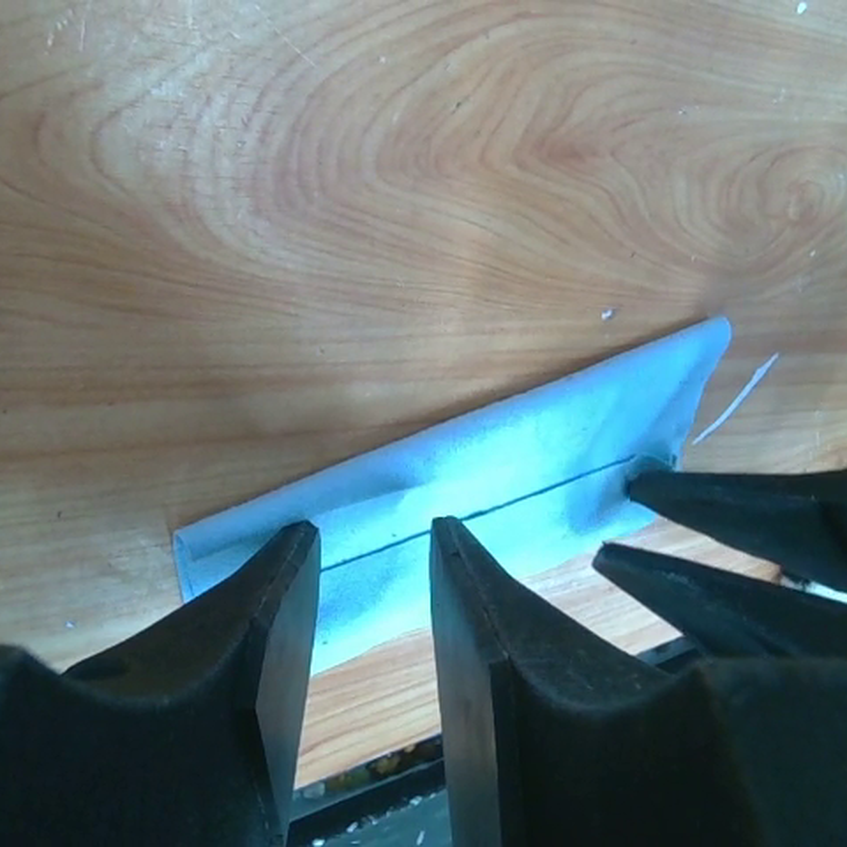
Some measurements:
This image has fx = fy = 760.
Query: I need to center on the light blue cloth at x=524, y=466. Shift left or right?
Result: right
